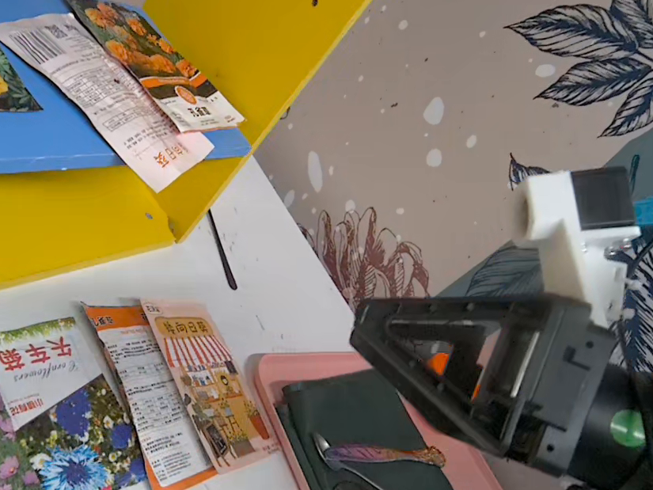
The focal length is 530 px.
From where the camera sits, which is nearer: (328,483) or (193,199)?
(328,483)

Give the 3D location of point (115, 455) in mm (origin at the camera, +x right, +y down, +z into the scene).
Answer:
(-163, 153, 377)

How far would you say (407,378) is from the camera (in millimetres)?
256

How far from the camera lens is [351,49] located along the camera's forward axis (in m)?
0.93

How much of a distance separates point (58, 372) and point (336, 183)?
0.62m

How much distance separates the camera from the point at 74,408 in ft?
1.24

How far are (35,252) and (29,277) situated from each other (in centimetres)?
2.8

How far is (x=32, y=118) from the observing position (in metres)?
0.33

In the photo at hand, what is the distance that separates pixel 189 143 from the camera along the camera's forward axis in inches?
18.23

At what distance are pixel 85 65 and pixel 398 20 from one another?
0.58 metres

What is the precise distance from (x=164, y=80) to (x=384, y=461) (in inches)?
17.92

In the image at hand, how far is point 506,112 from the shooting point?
2.675ft

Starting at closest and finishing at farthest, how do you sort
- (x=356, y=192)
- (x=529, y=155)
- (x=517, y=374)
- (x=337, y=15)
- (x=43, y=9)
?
1. (x=517, y=374)
2. (x=43, y=9)
3. (x=337, y=15)
4. (x=529, y=155)
5. (x=356, y=192)

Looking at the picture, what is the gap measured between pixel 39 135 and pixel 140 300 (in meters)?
0.22

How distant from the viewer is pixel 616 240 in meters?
0.31

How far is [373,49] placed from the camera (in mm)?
911

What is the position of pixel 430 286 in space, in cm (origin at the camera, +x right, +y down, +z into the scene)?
(14.2, 6.3, 85.9)

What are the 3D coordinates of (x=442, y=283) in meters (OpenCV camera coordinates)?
(0.156, 0.058, 0.851)

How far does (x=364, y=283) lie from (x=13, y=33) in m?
0.64

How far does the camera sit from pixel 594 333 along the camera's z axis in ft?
0.84

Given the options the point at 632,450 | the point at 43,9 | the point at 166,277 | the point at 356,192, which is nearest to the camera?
the point at 632,450

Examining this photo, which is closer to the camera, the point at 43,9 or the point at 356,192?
the point at 43,9

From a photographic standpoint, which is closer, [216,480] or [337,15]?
[216,480]
